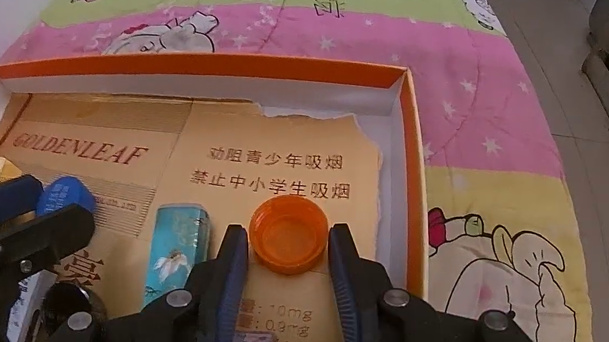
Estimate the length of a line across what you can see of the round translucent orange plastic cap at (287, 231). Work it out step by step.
True size ≈ 3.1 cm
Opposite edges: (283, 274), (292, 195)
Size in the image = √((292 - 283)² + (274 - 195)²) = 80 px
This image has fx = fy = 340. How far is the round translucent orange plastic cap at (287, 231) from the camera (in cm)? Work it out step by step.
Depth = focal length × true size / size in the image = 340 × 3.1 / 80 = 13.2 cm
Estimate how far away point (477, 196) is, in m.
0.144
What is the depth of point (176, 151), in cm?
16.3
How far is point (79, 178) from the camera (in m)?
0.155
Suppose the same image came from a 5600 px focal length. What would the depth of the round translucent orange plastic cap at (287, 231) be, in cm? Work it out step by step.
Depth = focal length × true size / size in the image = 5600 × 3.1 / 80 = 217.0 cm
